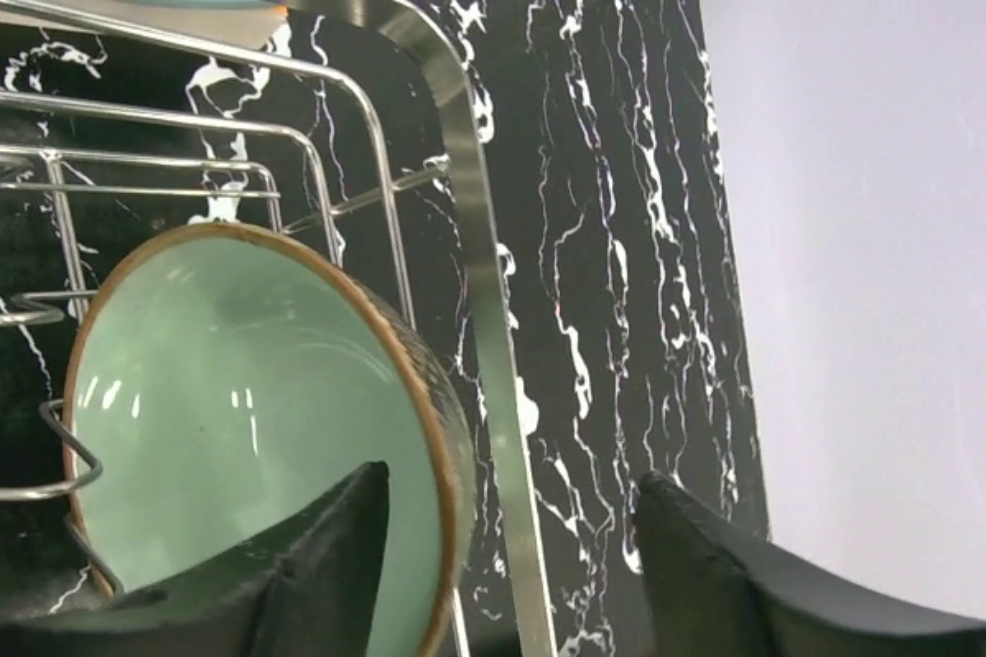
> What's the remaining forward stroke to the pale green bowl @ [178, 396]? Measure in cm.
3.0
> Where does the pale green bowl @ [178, 396] sit, left or right, with respect to the gripper?
left
